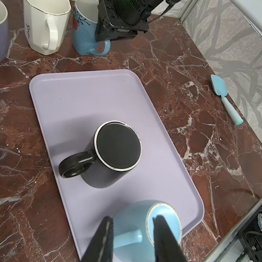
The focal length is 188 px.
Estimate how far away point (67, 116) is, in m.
0.379
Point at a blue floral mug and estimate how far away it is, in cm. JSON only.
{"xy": [83, 27], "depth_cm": 40.8}
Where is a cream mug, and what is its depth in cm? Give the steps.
Position in the image: (44, 15)
Edges: (23, 19), (69, 16)
Size in the image = √((69 - 23)² + (19 - 16)²) = 46 px
Physical size ≈ 8.4 cm
Distance = focal length × physical size / size in the image = 188 × 8.4 / 46 = 34.3 cm
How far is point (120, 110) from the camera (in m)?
0.447
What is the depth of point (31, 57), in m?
0.411
